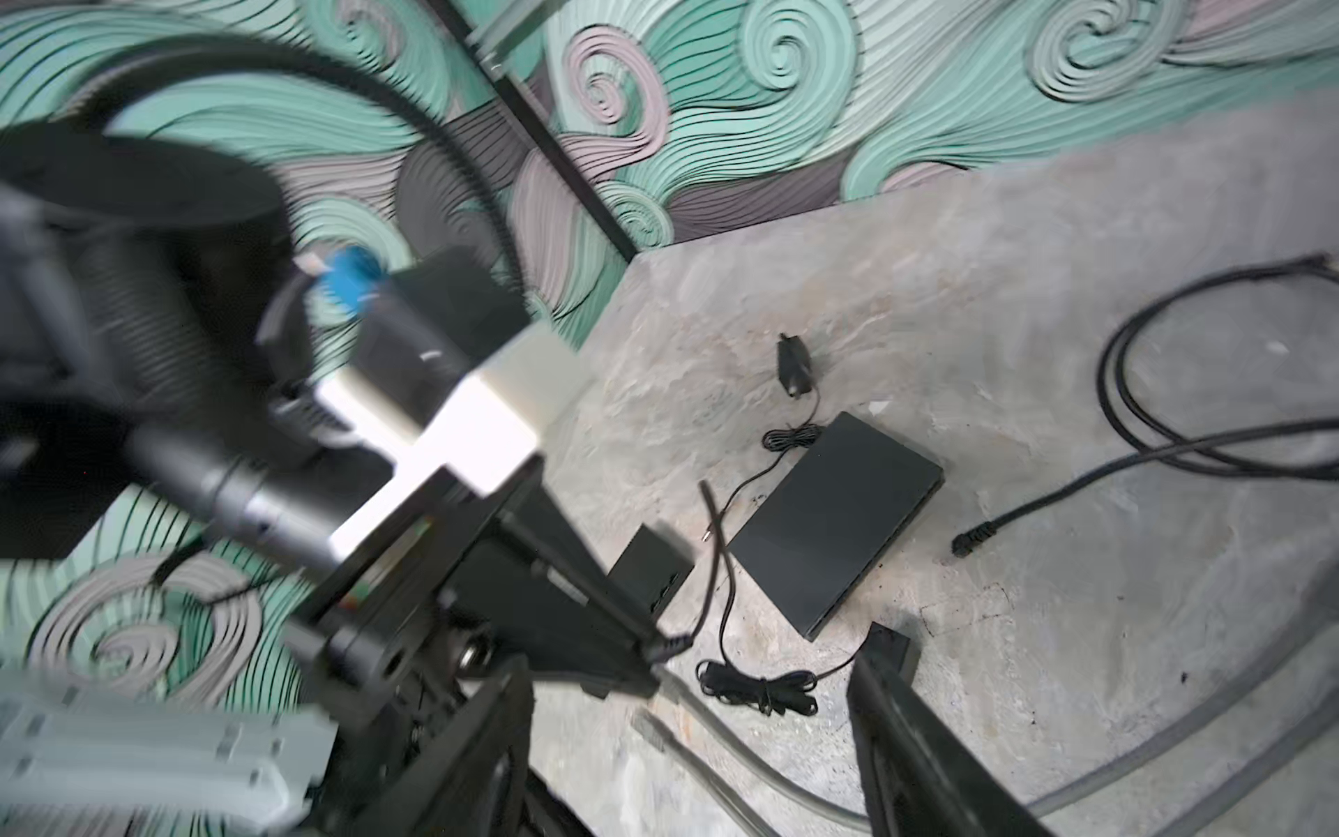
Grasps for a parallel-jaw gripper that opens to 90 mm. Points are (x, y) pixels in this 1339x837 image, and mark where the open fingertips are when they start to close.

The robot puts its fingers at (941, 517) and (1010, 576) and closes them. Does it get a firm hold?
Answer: Yes

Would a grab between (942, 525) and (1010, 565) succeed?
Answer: Yes

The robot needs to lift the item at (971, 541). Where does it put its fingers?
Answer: [[955, 526], [999, 557]]

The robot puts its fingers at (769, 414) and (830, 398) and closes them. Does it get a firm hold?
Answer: No

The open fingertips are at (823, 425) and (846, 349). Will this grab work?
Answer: No

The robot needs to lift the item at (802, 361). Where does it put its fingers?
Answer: [[783, 406], [805, 335]]

